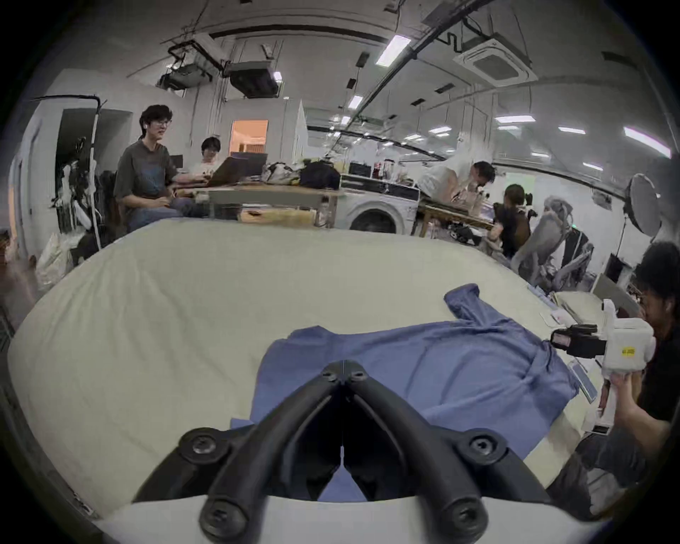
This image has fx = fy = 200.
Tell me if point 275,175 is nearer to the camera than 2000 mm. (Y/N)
Y

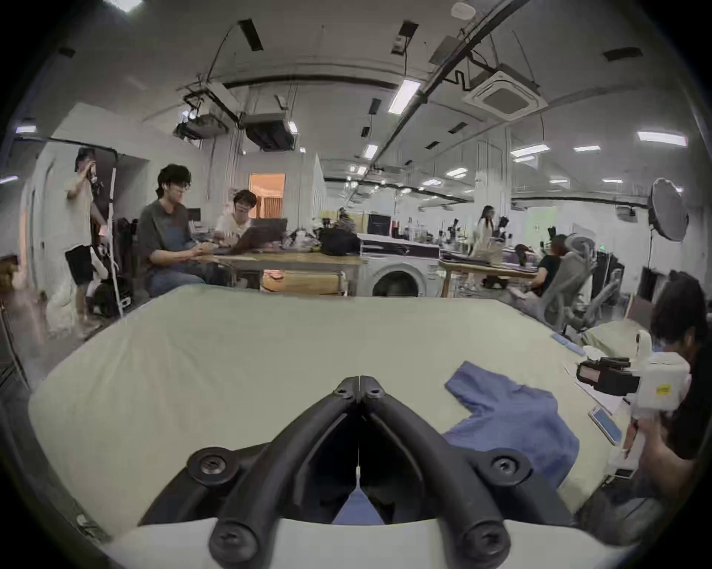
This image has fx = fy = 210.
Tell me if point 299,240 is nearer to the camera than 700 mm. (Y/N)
N

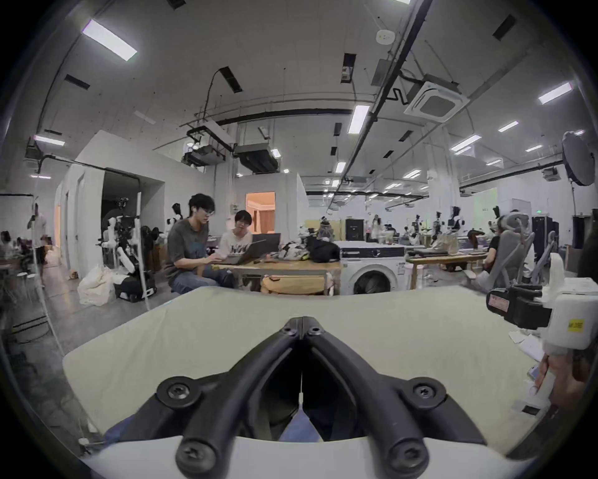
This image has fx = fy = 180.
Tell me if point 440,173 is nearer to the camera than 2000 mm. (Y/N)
N

